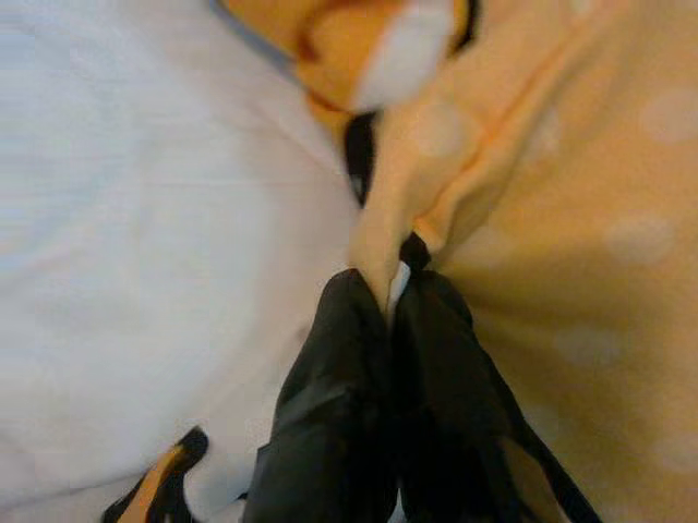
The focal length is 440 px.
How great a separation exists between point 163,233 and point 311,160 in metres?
0.049

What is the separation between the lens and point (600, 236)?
0.088 metres

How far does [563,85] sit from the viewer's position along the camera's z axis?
0.295 feet

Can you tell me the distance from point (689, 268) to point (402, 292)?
57 millimetres

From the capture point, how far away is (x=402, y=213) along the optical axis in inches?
3.28

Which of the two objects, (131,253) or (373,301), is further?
(131,253)

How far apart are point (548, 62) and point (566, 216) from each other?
0.031 m

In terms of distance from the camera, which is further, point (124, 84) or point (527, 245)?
point (124, 84)

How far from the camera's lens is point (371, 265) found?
8.3 centimetres

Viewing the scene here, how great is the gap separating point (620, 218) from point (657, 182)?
0.035 ft

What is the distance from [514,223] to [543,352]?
0.089 ft

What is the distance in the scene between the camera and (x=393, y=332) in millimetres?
77

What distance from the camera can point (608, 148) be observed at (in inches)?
3.58

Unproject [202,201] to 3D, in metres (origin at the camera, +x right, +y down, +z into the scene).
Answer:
(-0.044, -0.017, 0.133)

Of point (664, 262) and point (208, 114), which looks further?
point (208, 114)

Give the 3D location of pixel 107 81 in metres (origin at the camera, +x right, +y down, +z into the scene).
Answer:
(-0.076, -0.055, 0.139)

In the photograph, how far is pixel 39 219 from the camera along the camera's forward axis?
0.414 feet

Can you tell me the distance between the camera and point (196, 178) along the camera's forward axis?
0.445 feet

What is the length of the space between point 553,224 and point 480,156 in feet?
0.071

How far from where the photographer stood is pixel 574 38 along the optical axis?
87mm

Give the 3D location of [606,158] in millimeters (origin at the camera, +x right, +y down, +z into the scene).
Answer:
(53, -20, 91)
